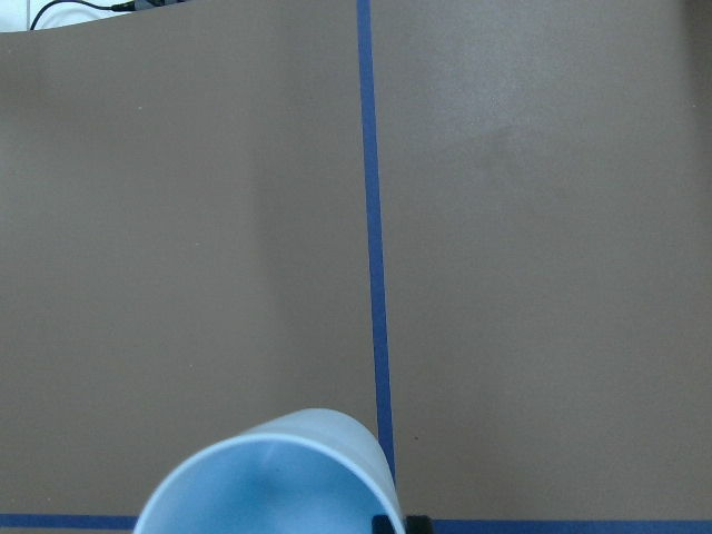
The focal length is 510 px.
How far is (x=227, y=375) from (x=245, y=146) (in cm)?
17.3

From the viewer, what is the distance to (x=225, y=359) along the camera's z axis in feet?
1.24

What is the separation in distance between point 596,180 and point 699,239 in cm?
7.2

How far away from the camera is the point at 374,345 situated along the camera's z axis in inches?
14.09

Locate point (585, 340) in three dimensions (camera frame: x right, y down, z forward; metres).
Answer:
(0.148, 0.049, 0.331)

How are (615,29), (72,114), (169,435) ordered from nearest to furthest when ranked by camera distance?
(615,29) → (169,435) → (72,114)

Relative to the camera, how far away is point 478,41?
36.7cm

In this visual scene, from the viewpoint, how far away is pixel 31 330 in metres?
0.41

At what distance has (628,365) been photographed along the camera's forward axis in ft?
1.07

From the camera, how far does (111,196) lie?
1.345 ft

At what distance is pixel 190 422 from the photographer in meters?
0.38

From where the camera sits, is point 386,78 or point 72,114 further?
point 72,114

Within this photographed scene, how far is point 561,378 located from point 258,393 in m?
0.21

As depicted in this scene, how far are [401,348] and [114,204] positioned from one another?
0.25m

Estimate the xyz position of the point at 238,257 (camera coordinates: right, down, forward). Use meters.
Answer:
(-0.088, -0.006, 0.384)

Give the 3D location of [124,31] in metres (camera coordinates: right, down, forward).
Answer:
(-0.193, -0.194, 0.424)

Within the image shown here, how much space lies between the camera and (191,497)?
0.18 metres

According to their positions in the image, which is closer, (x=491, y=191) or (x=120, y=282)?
(x=491, y=191)

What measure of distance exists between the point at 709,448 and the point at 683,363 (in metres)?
0.05

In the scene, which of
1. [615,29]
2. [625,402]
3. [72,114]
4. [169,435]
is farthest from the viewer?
[72,114]

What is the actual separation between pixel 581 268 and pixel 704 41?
17.1 cm

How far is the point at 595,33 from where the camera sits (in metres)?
0.35
